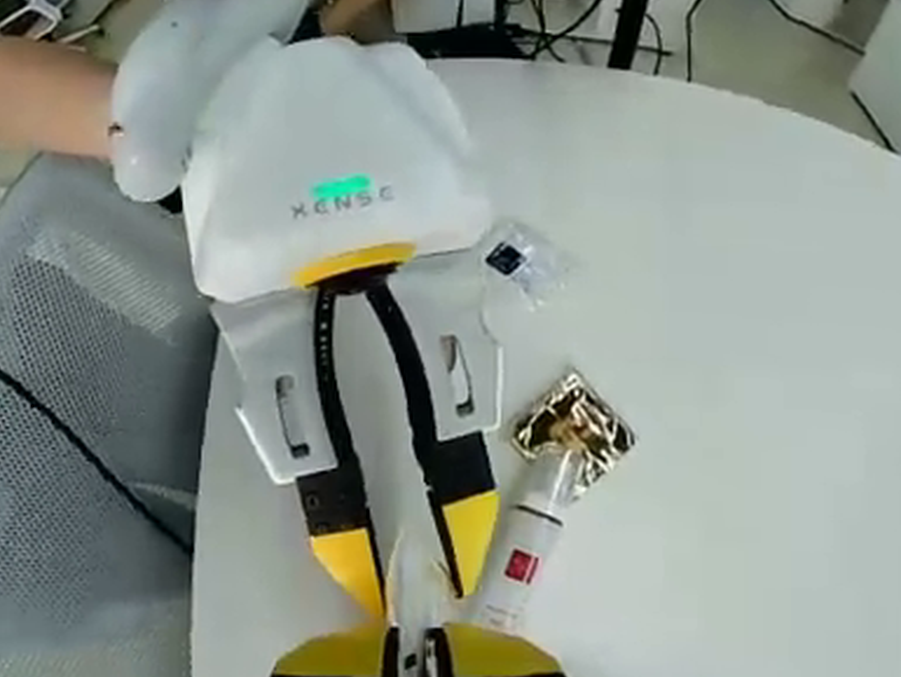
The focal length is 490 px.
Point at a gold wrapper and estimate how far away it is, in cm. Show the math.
Pixel: (569, 418)
Endpoints: (539, 401), (605, 471)
Apparent size = sqrt((605 - 539)**2 + (471 - 401)**2) = 96 px
Physical size ~ 6.0 cm
Distance = focal length * physical size / apparent size = 490 * 6.0 / 96 = 30.6 cm
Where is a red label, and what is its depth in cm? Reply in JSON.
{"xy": [523, 570], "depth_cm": 24.3}
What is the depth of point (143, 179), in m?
0.081
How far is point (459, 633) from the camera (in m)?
0.105
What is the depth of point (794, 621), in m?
0.243
